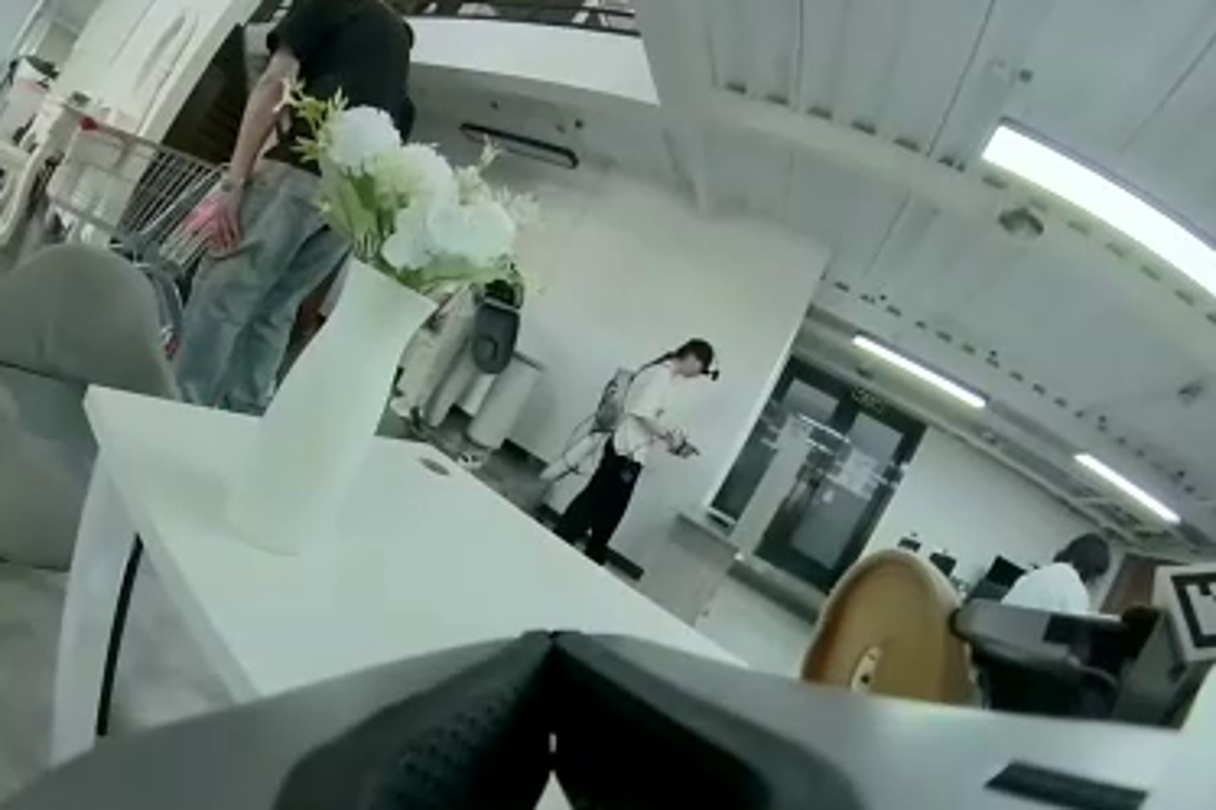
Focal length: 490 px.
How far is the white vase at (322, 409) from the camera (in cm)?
37.8
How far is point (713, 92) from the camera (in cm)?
237.5
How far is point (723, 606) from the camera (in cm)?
370.2
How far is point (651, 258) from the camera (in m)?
3.596
